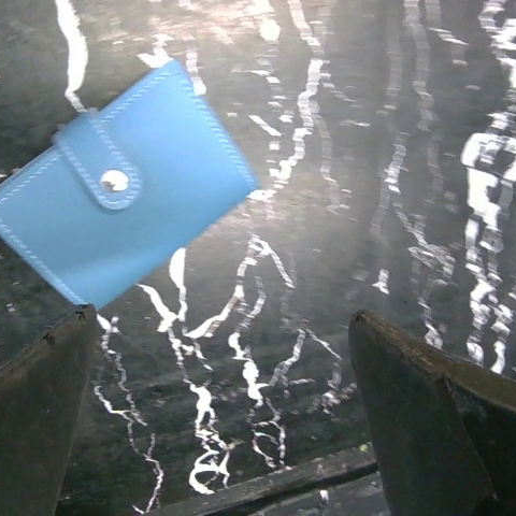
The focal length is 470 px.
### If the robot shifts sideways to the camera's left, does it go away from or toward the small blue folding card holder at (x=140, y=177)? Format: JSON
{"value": "toward"}

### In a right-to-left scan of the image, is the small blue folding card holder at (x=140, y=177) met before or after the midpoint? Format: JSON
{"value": "after"}

